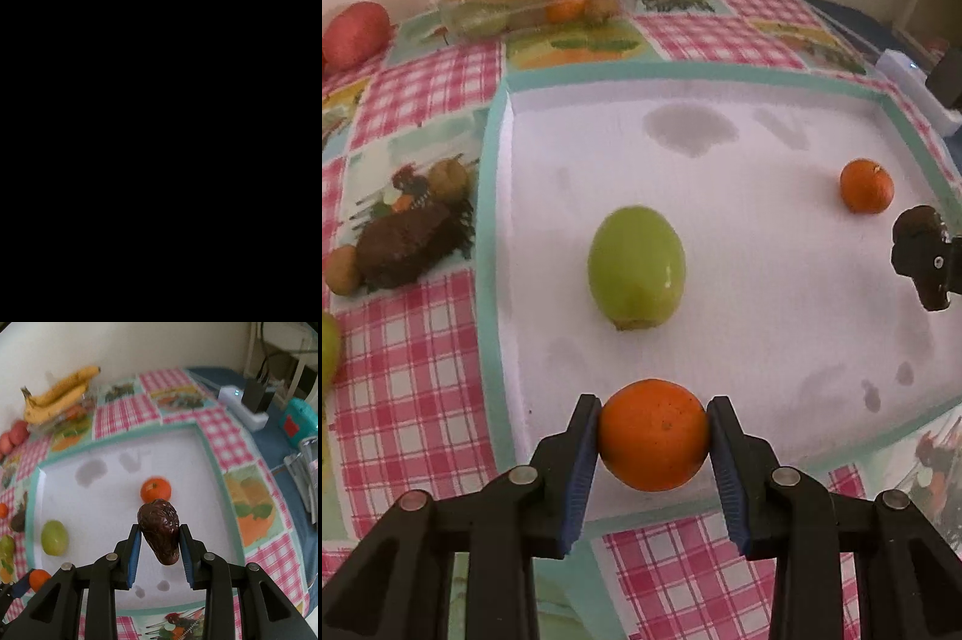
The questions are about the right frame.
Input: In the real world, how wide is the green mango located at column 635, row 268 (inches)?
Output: Somewhere near 1.5 inches.
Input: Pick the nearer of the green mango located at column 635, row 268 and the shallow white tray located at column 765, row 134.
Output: The green mango sits closer.
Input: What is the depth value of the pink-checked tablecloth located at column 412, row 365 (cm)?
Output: Estimated at 14.7 centimetres.
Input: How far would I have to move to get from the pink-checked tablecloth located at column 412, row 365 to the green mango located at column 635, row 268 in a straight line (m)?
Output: 0.114 metres or so.
